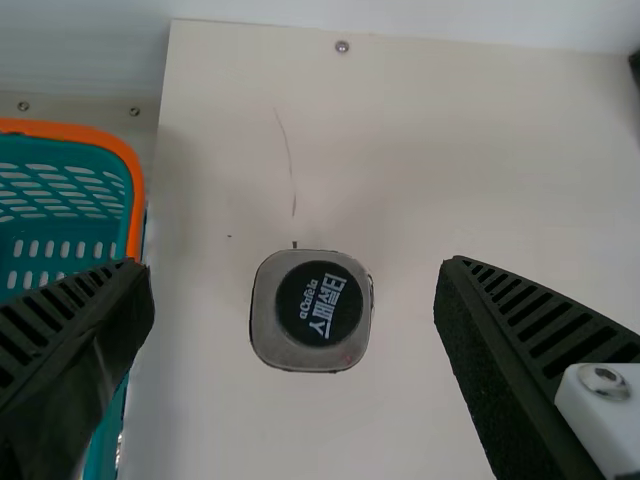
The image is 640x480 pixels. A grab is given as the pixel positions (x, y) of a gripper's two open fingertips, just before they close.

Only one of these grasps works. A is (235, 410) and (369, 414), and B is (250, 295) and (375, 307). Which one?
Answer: B

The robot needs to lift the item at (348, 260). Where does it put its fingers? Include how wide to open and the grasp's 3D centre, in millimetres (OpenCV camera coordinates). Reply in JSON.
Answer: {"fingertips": [[283, 238], [340, 392]], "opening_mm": 81, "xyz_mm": [-5, 40, 197]}

